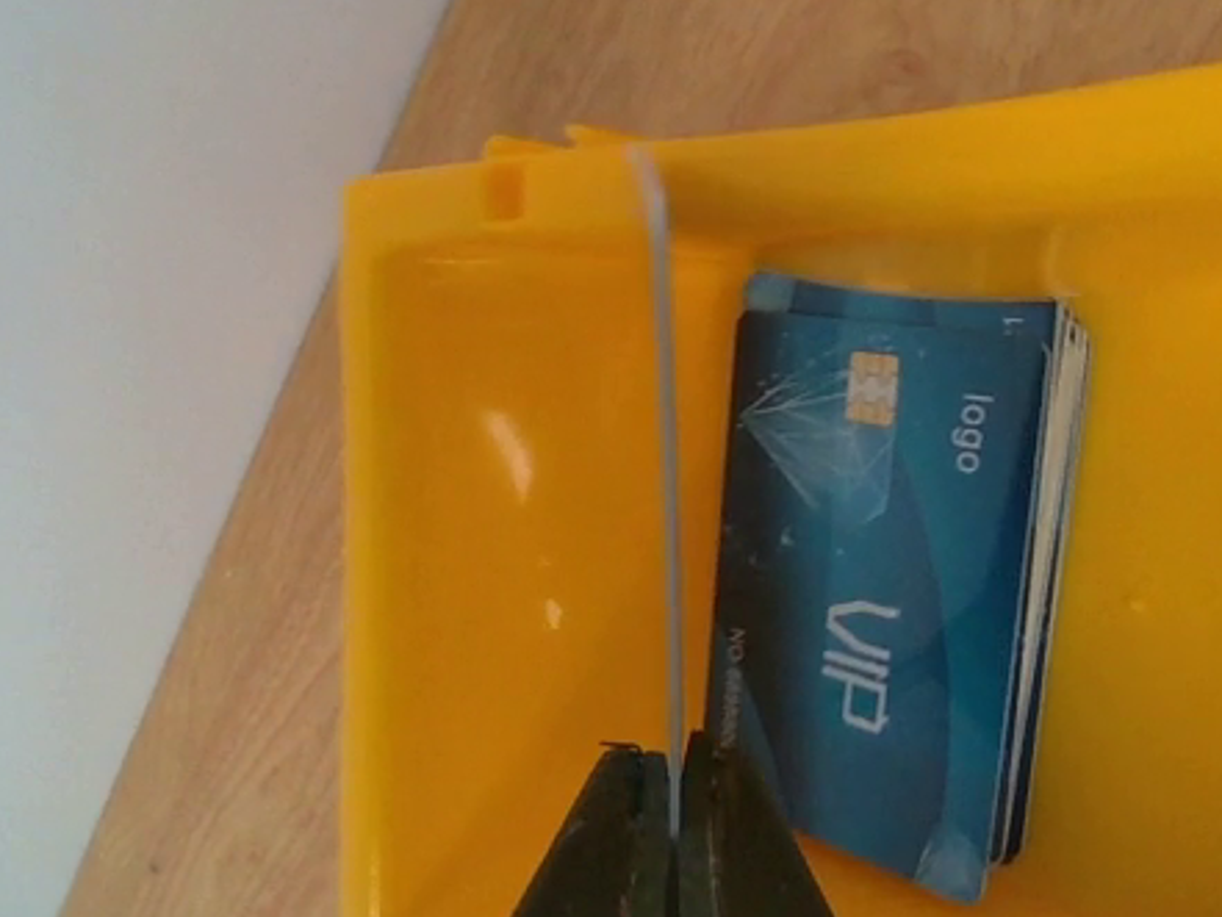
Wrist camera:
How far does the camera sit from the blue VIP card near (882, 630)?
0.167 meters
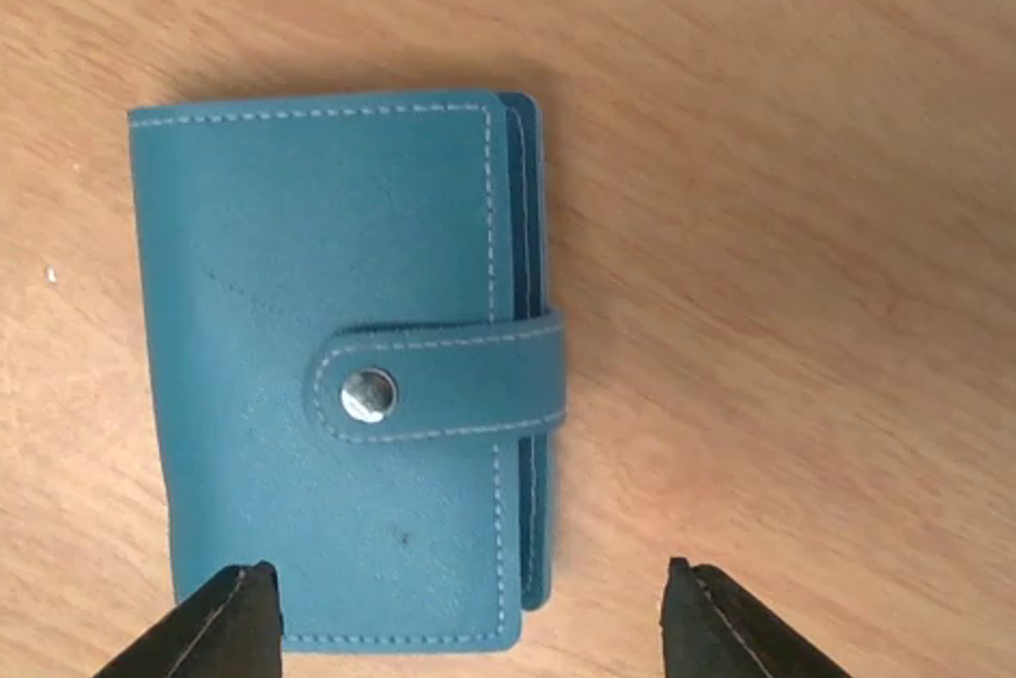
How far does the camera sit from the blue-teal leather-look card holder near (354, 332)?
0.151 meters
